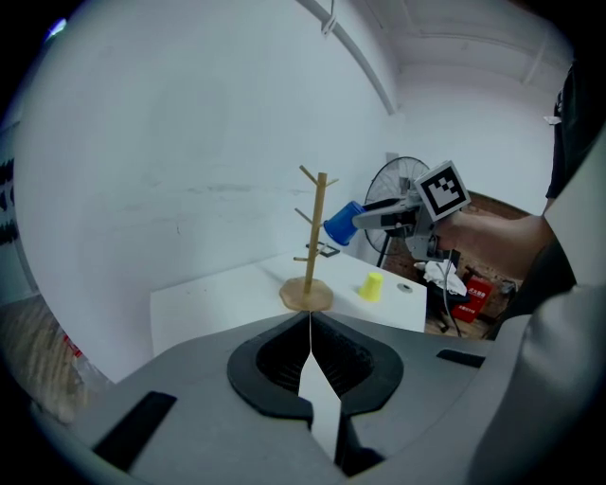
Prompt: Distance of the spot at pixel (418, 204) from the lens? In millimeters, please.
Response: 173

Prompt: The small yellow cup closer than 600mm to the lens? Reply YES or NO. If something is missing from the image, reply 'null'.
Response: YES

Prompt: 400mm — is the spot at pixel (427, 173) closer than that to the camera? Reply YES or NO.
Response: YES

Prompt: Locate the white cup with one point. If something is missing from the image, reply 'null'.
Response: null

